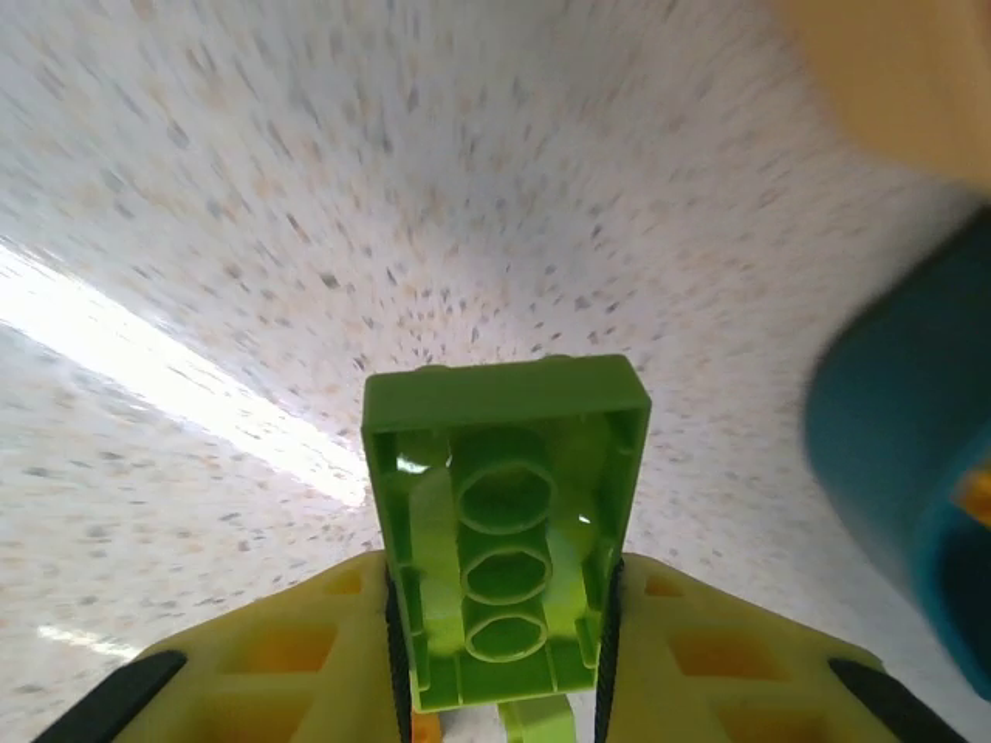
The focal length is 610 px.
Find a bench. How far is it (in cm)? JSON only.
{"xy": [233, 232], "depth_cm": 14.3}
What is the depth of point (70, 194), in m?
0.131
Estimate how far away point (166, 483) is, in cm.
16.5
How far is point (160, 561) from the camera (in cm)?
17.5
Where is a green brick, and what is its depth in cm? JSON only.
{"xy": [504, 542], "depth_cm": 8.2}
